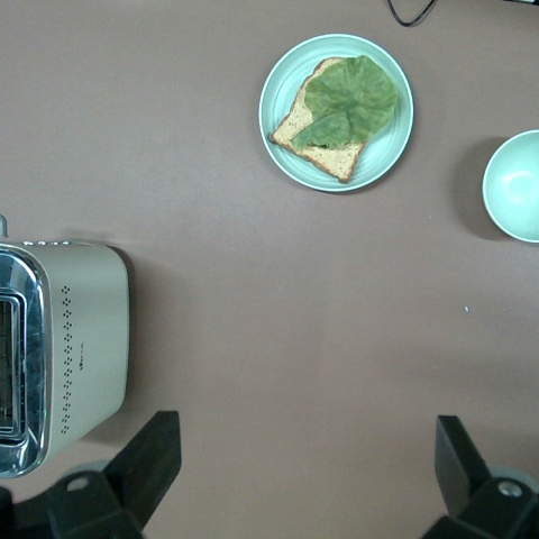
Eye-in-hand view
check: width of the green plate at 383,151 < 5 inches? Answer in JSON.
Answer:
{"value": false}
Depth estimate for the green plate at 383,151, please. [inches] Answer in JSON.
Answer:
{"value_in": 22.4}
